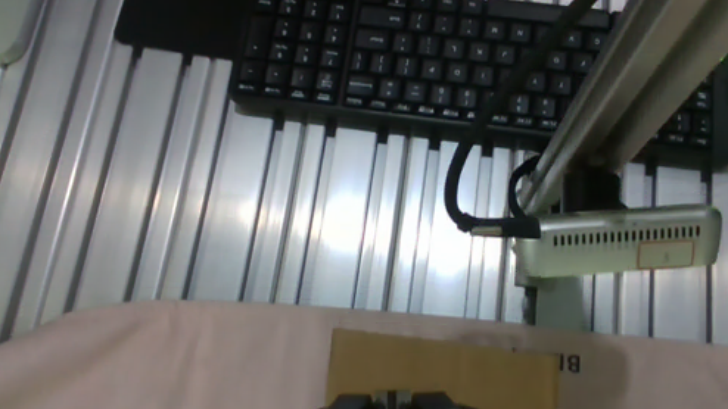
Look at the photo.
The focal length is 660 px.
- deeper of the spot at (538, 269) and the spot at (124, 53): the spot at (124, 53)
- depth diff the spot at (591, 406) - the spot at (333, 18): -0.077 metres
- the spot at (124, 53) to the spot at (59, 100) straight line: 0.061 metres
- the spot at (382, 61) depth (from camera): 0.495 metres
